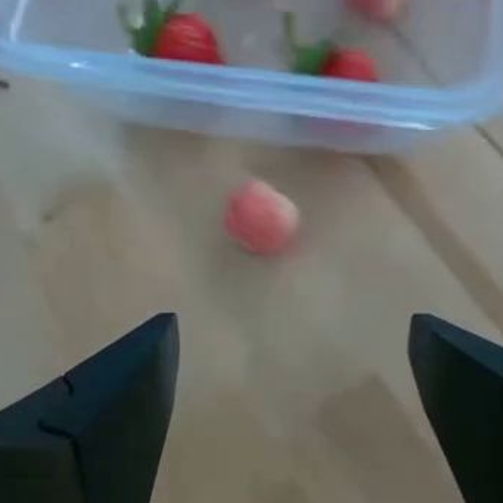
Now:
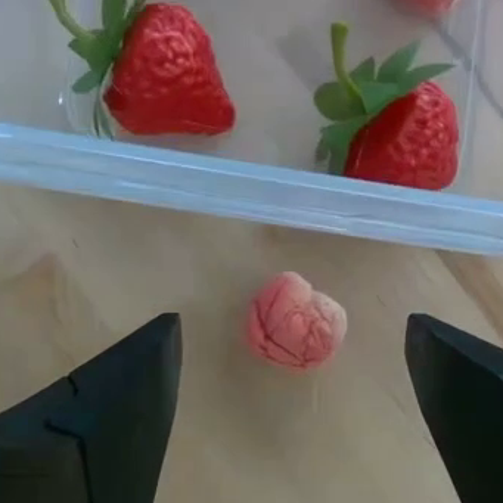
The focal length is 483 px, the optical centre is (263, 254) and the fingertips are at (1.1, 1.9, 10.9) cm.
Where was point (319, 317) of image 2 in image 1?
[278, 210]
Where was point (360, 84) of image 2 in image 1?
[308, 51]
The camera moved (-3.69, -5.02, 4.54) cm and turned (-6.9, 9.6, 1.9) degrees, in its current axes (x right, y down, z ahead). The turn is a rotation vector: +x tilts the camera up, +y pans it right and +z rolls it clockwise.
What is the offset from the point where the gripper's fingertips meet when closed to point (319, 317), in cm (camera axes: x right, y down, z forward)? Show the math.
Same point in image 1: (278, 210)
Lens distortion: small
Corrected for the turn = (278, 210) rotated by (6.9, -9.6, -1.9) degrees = (194, 150)
Shift in y = 150 - 317 = -167 px
Pixels from centre = 150 - 254 = -104 px
Depth = (focal length × move down - pixels from centre × move ahead) / shift = (483 × (-5.02) - (-104) × 4.54) / (-167) = (-2424.66 - (-472.16)) / (-167) = -1952.5 / (-167) = 11.7 cm
Right of the camera = (x - centre x) × depth / focal length = (319 - 263) × 11.7 / 483 = 1.4 cm
Down from the camera = (y - centre y) × depth / focal length = (317 - 254) × 11.7 / 483 = 1.5 cm
Offset = (right, down, depth) - fingertips = (1.4, 1.5, 11.7) - (1.1, 1.9, 10.9) = (0.3, -0.4, 0.8) cm
Between the fingers? maybe
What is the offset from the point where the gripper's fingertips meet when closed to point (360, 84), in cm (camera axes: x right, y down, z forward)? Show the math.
Same point in image 1: (308, 51)
Lens distortion: small
Corrected for the turn = (308, 51) rotated by (6.9, -9.6, -1.9) degrees = (219, -22)
Shift in x = 219 - 360 = -141 px
Pixels from centre = 219 - 263 = -44 px
Depth = (focal length × move right - pixels from centre × move ahead) / shift = (483 × (-3.69) - (-44) × 4.54) / (-141) = (-1782.27 - (-199.76)) / (-141) = -1582.51 / (-141) = 11.2 cm
Right of the camera = (x - centre x) × depth / focal length = (360 - 263) × 11.2 / 483 = 2.2 cm
Down from the camera = (y - centre y) × depth / focal length = (84 - 254) × 11.2 / 483 = -3.9 cm
Offset = (right, down, depth) - fingertips = (2.2, -3.9, 11.2) - (1.1, 1.9, 10.9) = (1.1, -5.8, 0.3) cm
Between the fingers? no
